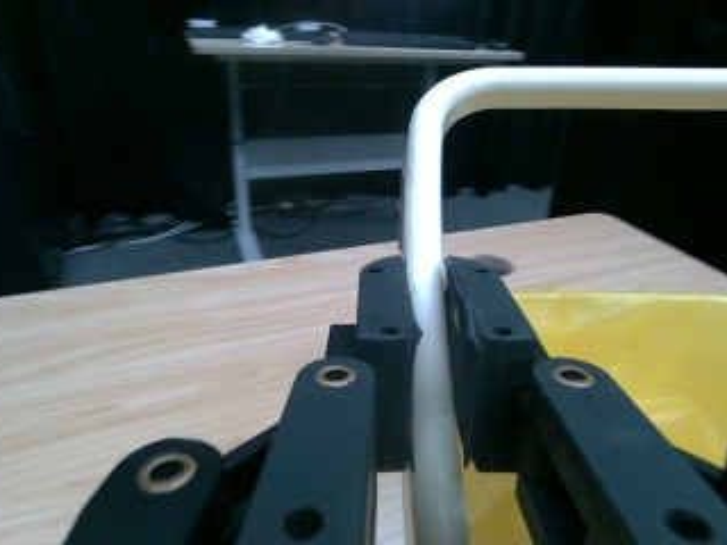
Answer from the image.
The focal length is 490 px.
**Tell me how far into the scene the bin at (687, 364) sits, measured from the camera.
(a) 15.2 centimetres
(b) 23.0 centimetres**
b

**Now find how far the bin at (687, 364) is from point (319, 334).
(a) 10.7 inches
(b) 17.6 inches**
a

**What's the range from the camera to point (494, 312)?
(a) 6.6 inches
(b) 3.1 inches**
b

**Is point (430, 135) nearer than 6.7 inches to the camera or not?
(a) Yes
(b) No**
a

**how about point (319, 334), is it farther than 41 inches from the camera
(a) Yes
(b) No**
b

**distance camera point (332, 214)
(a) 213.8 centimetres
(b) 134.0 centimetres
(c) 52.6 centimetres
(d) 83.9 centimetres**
a

